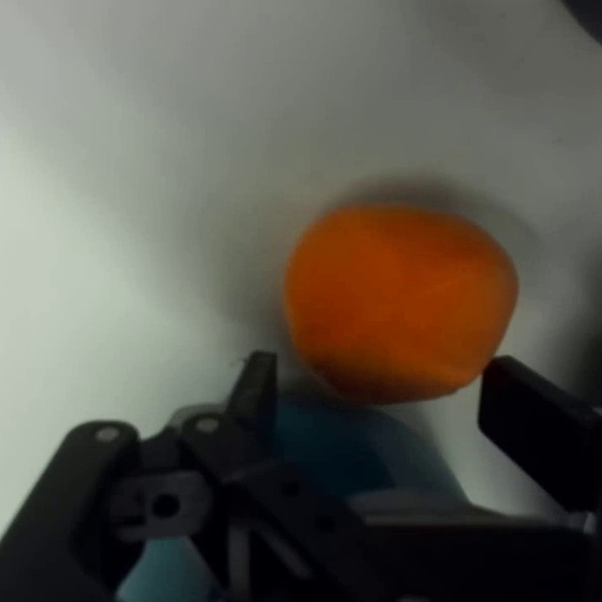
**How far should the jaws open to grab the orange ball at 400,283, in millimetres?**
about 58 mm

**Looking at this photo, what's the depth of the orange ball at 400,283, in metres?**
about 0.148 m

